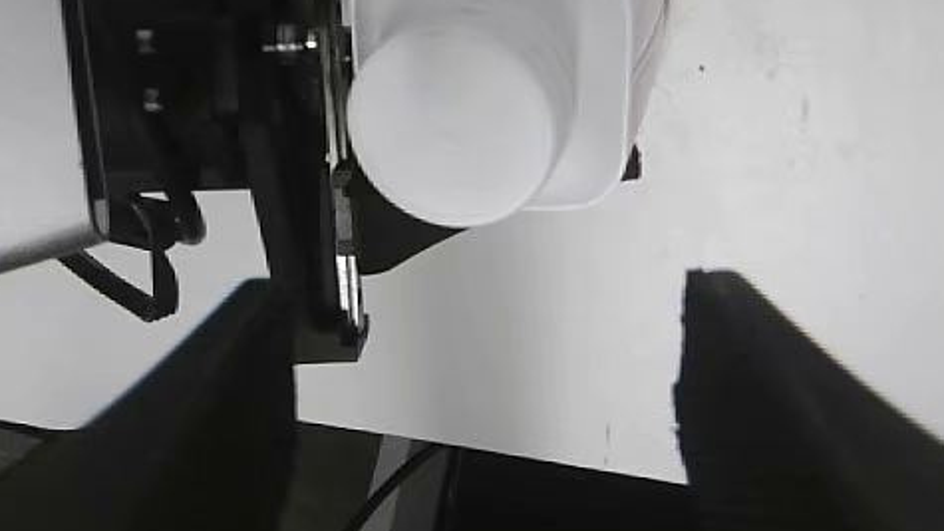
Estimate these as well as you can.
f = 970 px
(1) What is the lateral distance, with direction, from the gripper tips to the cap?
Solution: 0.6cm left
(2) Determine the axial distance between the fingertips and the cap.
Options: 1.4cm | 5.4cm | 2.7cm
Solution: 5.4cm
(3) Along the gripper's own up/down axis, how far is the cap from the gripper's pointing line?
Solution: 0.7cm up
